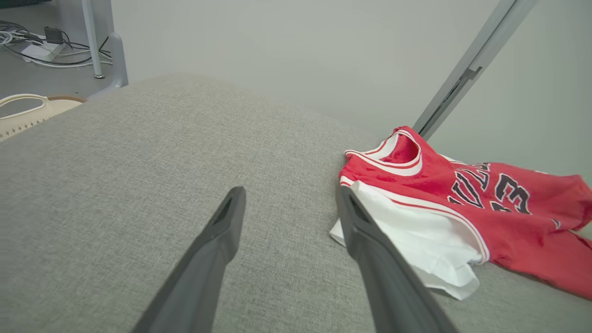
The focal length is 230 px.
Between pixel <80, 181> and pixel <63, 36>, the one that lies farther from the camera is pixel <63, 36>.
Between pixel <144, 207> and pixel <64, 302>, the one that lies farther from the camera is pixel <144, 207>.
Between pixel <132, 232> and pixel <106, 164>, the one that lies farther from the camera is pixel <106, 164>.
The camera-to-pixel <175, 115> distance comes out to 0.256 m.
